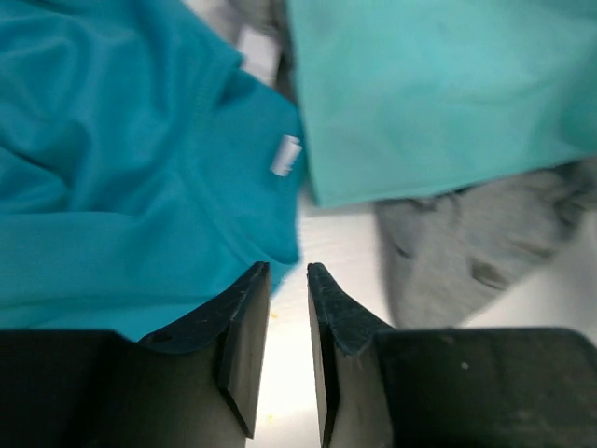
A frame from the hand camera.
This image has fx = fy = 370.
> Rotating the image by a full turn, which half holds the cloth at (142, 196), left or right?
left
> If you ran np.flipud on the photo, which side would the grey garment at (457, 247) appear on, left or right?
right
